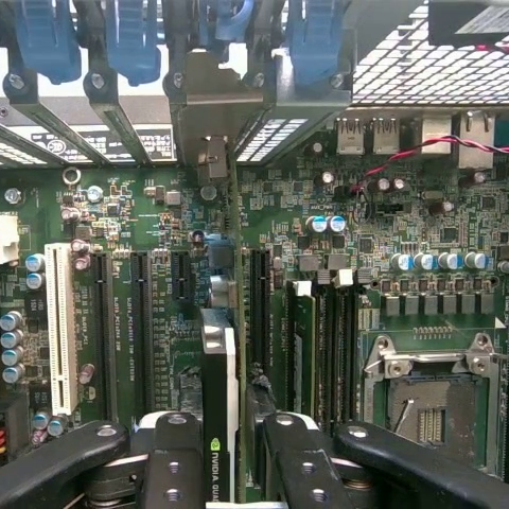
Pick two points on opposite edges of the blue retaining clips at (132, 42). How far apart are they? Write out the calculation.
True size: about 1.1 cm
Opposite edges: (108, 44), (156, 41)
Size in pixels = sqrt((156 - 108)^2 + (44 - 41)^2) = 48 px
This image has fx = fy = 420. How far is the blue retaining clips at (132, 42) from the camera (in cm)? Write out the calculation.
Distance from the camera = focal length * true size / size in pixels = 420 * 1.1 / 48 = 9.6 cm
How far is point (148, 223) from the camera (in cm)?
21.7
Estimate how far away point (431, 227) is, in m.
0.22
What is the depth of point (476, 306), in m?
0.22
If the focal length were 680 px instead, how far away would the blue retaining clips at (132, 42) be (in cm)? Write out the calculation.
Distance from the camera = focal length * true size / size in pixels = 680 * 1.1 / 48 = 15.6 cm
